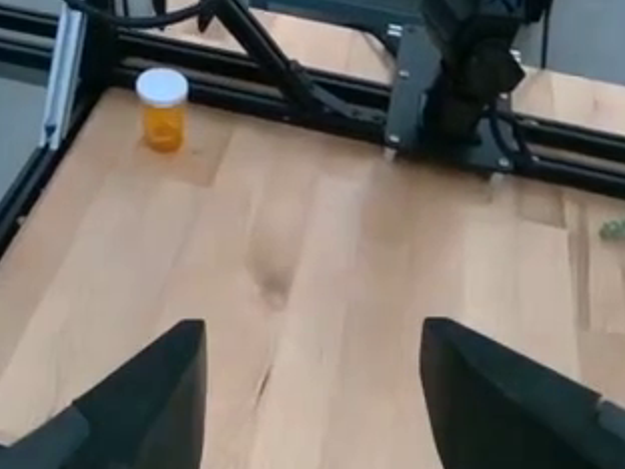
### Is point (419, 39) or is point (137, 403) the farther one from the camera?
Point (419, 39)

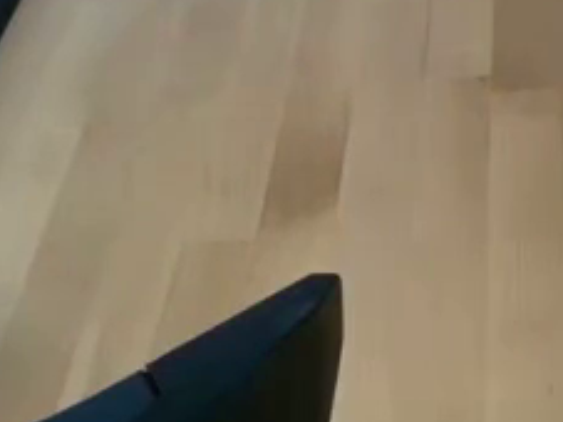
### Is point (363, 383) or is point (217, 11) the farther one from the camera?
Point (217, 11)

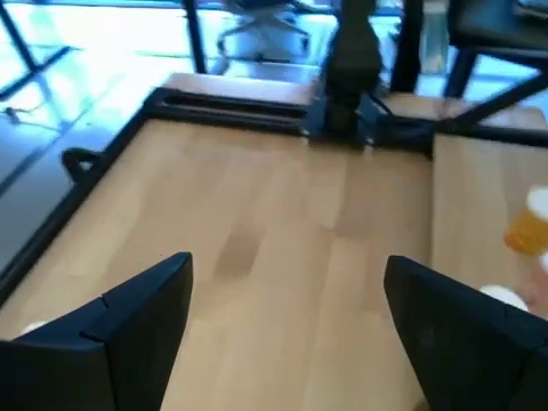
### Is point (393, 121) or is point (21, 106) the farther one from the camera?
Point (21, 106)

